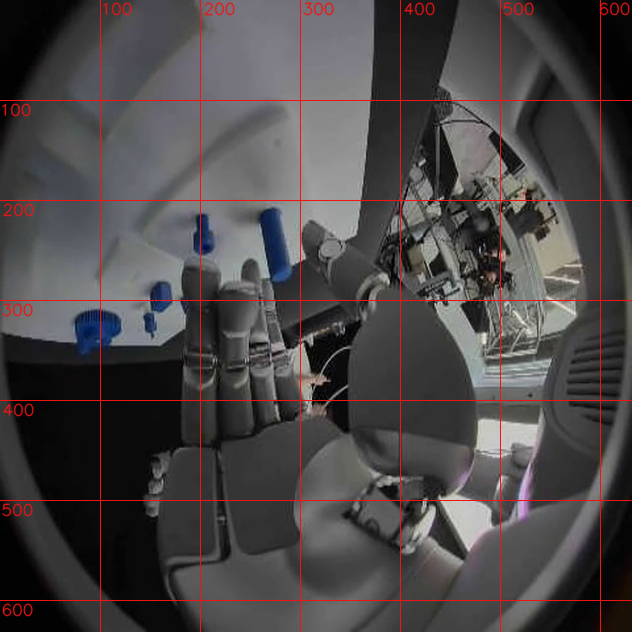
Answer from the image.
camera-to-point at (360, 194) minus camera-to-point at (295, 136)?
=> ~73 millimeters
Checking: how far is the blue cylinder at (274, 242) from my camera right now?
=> ~119 millimeters
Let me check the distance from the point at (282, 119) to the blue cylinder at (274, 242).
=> ~65 millimeters
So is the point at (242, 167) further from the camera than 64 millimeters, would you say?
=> Yes
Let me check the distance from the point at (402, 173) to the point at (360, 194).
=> ~50 millimeters
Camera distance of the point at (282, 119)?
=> ~72 millimeters
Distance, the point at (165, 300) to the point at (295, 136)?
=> ~150 millimeters
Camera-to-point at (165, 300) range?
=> ~127 millimeters
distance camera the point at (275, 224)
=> ~122 millimeters
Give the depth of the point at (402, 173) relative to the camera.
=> ~144 millimeters
